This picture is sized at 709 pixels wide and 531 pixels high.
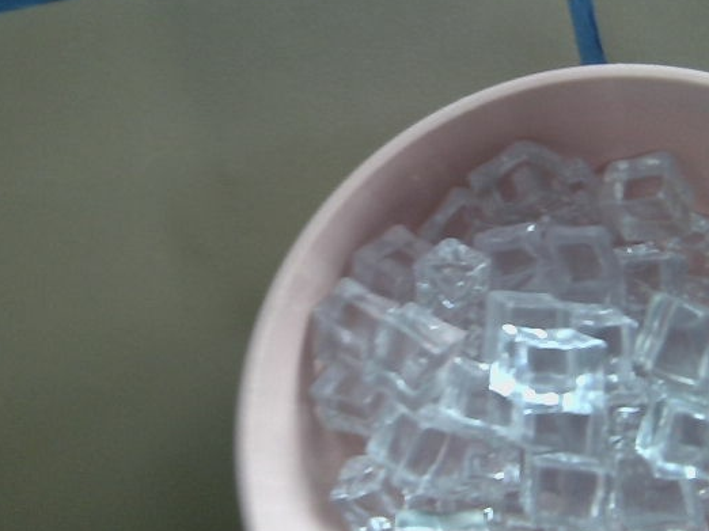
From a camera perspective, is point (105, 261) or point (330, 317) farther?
point (105, 261)

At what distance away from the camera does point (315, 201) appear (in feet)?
0.86

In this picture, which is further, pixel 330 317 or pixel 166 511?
pixel 166 511

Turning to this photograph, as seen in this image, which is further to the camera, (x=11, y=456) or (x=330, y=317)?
(x=11, y=456)

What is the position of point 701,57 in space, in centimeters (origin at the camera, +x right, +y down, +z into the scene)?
(14.3, -8.6, 24.9)

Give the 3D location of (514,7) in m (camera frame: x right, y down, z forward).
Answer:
(0.066, -0.107, 0.252)

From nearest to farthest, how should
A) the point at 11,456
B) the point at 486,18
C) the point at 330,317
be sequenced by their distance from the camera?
1. the point at 330,317
2. the point at 486,18
3. the point at 11,456

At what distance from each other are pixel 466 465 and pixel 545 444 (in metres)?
0.03

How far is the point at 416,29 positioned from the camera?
0.837ft

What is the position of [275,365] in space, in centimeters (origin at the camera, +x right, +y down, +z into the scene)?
(-2.2, 2.8, 18.0)

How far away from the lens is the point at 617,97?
0.17 meters

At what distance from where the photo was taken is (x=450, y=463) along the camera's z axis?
0.654 ft

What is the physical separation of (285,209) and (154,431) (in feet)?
0.35

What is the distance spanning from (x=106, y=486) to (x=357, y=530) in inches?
4.67

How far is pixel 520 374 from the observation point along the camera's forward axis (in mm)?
194

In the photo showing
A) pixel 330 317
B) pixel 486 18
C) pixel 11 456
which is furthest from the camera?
pixel 11 456

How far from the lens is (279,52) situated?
0.26m

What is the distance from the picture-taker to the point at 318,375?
21.0 centimetres

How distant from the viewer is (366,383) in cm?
20.2

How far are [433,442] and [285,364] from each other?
0.172 ft

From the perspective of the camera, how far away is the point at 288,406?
19.8cm

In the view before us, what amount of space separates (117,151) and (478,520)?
20.5 cm

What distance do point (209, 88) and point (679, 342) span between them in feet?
0.66
